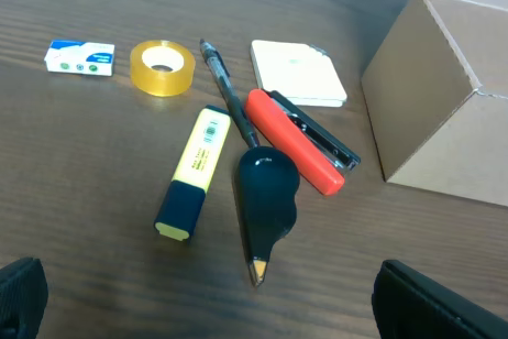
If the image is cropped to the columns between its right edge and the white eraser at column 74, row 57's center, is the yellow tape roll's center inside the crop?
yes
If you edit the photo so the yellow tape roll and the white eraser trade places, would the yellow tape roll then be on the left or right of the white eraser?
left
